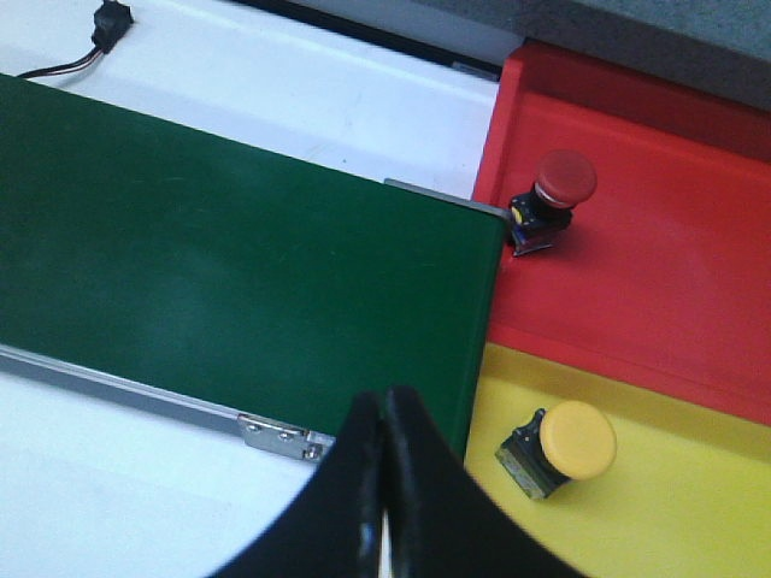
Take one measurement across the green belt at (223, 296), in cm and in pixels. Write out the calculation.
Physical size ≈ 14.4 cm
Endpoints: (195, 397), (264, 151)
Apparent size = sqrt((264 - 195)^2 + (397 - 151)^2) = 255 px
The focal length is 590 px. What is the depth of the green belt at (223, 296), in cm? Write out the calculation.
Depth = focal length * physical size / apparent size = 590 * 14.4 / 255 = 33.3 cm
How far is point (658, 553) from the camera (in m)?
0.344
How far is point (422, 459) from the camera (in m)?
0.086
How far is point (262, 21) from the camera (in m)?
0.479
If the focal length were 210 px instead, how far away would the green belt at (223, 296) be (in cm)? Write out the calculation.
Depth = focal length * physical size / apparent size = 210 * 14.4 / 255 = 11.9 cm
